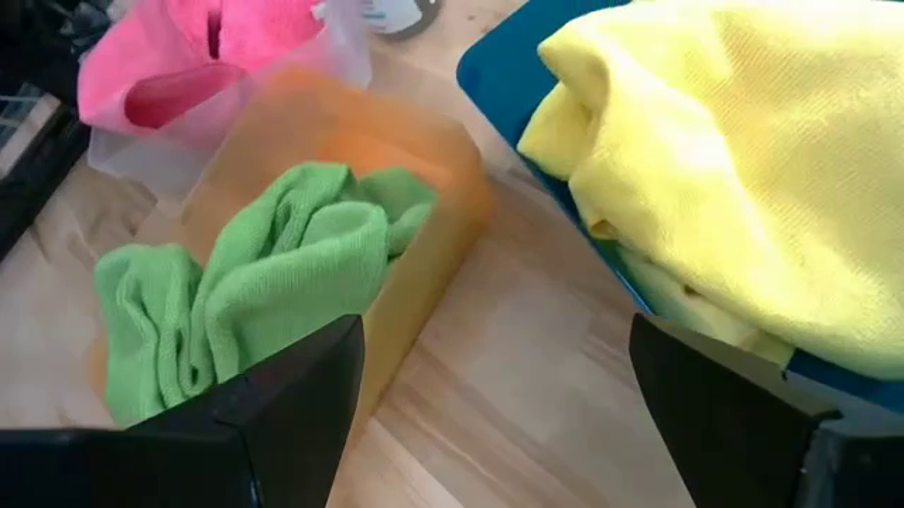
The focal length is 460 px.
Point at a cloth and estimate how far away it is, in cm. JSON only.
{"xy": [184, 47], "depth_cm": 39.1}
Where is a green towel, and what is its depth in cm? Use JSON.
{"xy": [280, 281], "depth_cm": 22.8}
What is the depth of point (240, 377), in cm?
7.3
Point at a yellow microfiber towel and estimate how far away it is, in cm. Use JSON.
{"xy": [716, 126], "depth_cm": 18.9}
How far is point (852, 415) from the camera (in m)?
0.06
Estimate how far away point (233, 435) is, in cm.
5.7
